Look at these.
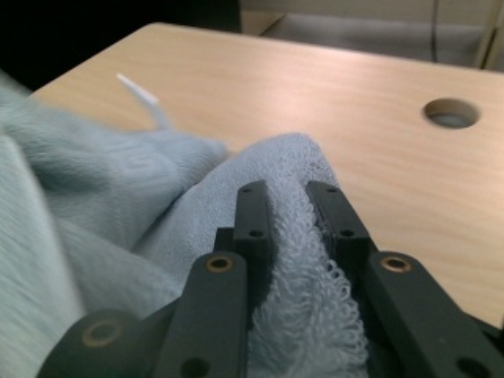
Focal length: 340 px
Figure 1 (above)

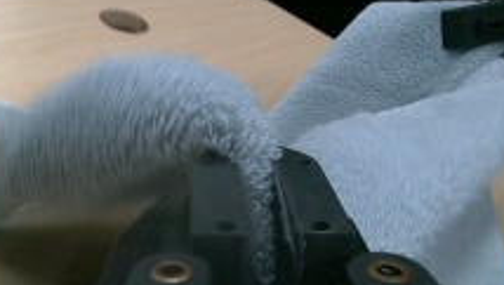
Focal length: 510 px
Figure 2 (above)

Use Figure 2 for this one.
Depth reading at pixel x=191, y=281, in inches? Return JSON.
{"result_in": 2.7}
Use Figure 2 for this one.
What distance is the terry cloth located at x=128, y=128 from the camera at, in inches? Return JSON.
{"result_in": 5.5}
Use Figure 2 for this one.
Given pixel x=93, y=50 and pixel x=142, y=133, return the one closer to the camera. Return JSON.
{"result": "pixel x=142, y=133"}
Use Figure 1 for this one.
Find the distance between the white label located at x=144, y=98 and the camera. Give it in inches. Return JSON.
{"result_in": 17.7}
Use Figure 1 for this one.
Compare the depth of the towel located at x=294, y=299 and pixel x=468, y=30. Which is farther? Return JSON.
{"result": "pixel x=468, y=30"}
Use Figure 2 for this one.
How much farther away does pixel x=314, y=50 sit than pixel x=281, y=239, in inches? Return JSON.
{"result_in": 20.1}
